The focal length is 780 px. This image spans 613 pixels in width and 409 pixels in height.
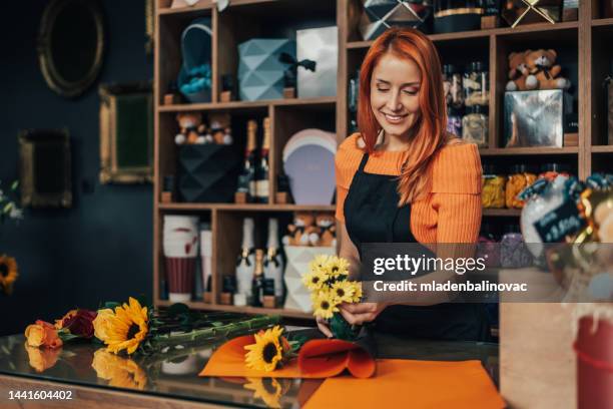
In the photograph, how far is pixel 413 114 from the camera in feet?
7.13

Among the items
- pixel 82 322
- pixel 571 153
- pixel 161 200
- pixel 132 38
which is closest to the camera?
pixel 82 322

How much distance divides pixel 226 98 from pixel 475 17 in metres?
1.23

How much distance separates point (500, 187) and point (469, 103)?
1.22 ft

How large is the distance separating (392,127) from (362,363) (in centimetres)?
96

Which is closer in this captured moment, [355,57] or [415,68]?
[415,68]

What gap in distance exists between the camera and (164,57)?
13.0 feet

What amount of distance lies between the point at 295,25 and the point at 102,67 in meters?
1.43

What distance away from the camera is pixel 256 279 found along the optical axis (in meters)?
3.73

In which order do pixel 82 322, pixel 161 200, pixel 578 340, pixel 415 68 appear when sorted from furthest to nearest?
pixel 161 200, pixel 415 68, pixel 82 322, pixel 578 340

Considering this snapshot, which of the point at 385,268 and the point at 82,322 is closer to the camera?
the point at 82,322

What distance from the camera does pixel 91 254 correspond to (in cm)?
488

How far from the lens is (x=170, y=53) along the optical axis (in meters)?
3.99

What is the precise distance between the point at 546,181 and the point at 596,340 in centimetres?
30

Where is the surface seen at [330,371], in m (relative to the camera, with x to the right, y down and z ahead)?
(0.04, 0.30, 1.40)

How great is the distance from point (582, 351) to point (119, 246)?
12.9 ft

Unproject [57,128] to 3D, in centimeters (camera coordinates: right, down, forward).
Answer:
(-159, -48, 497)

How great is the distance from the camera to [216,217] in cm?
377

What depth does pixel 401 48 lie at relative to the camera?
2121mm

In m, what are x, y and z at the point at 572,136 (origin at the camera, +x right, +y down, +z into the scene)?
(1.02, -0.26, 2.99)

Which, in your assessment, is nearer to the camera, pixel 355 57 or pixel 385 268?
pixel 385 268

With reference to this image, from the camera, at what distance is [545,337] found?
1198mm

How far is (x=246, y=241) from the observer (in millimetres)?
3789
